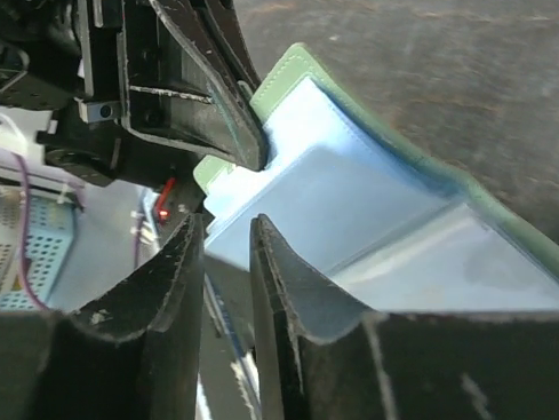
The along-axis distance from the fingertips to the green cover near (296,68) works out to 5.4 centimeters.
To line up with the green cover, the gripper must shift right.
